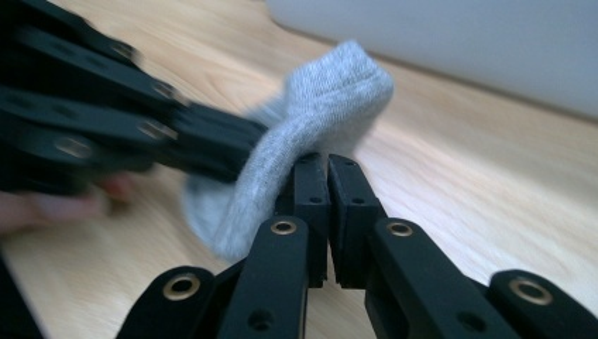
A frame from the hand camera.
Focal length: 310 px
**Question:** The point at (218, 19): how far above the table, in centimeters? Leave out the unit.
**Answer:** 0.0

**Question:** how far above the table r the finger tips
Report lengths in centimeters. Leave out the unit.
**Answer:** 2.2

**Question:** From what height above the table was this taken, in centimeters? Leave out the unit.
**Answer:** 11.8

